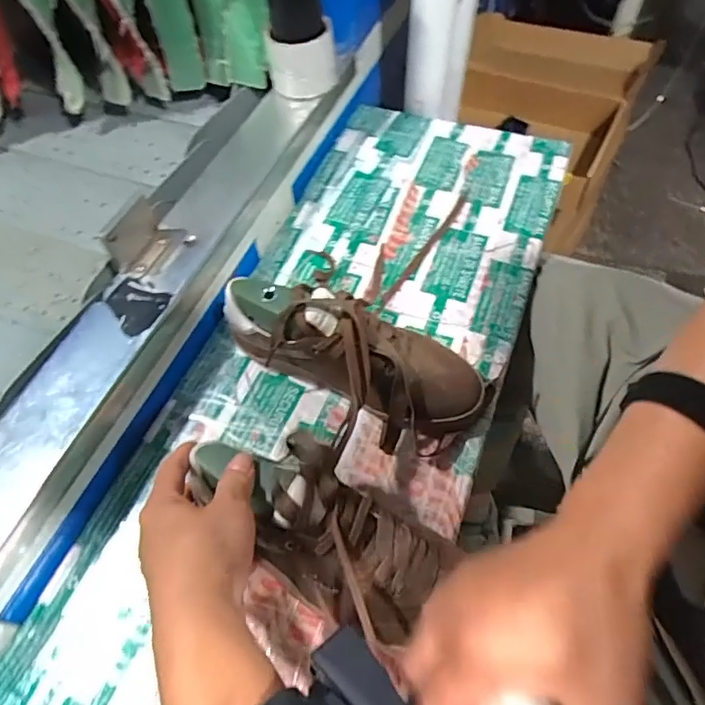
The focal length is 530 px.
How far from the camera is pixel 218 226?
0.593 metres

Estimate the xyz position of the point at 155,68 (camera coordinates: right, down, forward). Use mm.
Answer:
(-268, -386, 723)

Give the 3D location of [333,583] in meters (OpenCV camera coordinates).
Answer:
(-0.014, 0.172, 0.395)

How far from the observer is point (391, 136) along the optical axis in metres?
0.774

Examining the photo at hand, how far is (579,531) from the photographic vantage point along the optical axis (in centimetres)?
27.8

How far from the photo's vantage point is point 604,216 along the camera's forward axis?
5.299 feet

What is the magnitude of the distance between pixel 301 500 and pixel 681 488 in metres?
0.235

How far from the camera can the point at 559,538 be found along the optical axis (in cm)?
28.1

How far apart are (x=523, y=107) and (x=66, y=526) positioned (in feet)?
3.739

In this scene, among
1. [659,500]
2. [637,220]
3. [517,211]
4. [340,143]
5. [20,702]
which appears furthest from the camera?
[637,220]

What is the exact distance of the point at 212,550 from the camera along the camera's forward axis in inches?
12.11

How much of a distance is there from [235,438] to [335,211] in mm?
333

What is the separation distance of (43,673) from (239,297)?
0.348 meters

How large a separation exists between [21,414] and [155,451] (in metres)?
0.122

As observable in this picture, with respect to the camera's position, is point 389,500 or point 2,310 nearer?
point 389,500

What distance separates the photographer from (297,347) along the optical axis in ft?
1.605

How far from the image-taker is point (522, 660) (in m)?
0.256

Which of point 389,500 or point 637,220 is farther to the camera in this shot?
point 637,220

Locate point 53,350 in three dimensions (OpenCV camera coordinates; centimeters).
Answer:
(-28.5, -0.2, 50.7)

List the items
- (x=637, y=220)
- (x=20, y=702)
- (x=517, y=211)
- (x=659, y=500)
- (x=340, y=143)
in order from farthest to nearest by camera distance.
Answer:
(x=637, y=220) > (x=340, y=143) > (x=517, y=211) > (x=20, y=702) > (x=659, y=500)

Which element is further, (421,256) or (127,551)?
(421,256)

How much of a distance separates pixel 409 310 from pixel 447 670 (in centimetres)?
39.6

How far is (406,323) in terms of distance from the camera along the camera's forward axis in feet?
1.953
